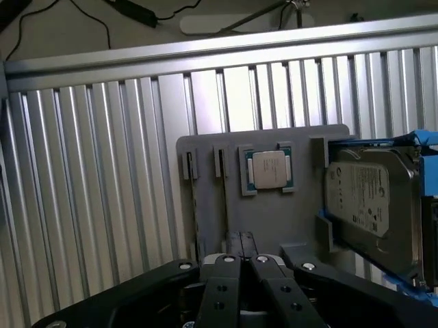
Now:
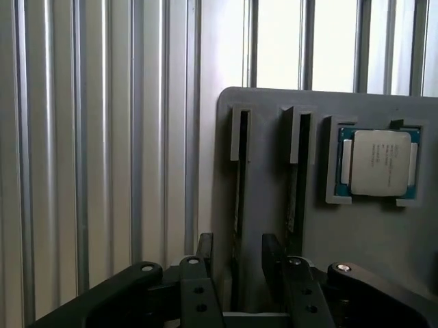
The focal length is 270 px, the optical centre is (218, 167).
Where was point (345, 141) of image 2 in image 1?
[248, 159]
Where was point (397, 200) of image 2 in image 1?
[283, 189]
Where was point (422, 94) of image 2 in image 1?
[295, 124]
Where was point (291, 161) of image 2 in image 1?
[217, 175]
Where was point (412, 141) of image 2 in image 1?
[285, 155]
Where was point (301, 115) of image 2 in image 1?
[219, 150]
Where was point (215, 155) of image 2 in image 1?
[179, 176]
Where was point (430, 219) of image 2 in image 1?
[309, 197]
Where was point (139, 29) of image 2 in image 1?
[126, 109]
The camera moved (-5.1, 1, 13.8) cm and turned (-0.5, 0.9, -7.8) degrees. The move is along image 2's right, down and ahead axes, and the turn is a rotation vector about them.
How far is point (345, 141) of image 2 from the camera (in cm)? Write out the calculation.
Same point in image 1: (248, 159)
Lens distortion: small
Without the rotation = (248, 159) rotated by (0.5, -0.9, 7.8) degrees = (245, 161)
Disparity in x = 245 − 345 = -100 px
Pixels from centre = 245 − 218 = 27 px
Depth = (focal length × move right − pixels from centre × move ahead) / disparity = (270 × (-5.1) − 27 × 13.8) / (-100) = (-1377 − 372.6) / (-100) = -1749.6 / (-100) = 17.5 cm
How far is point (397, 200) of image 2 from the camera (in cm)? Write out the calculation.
Same point in image 1: (283, 189)
Lens distortion: small
Without the rotation = (283, 189) rotated by (0.5, -0.9, 7.8) degrees = (275, 195)
Disparity in x = 275 − 397 = -122 px
Pixels from centre = 275 − 218 = 57 px
Depth = (focal length × move right − pixels from centre × move ahead) / disparity = (270 × (-5.1) − 57 × 13.8) / (-122) = (-1377 − 786.6) / (-122) = -2163.6 / (-122) = 17.7 cm
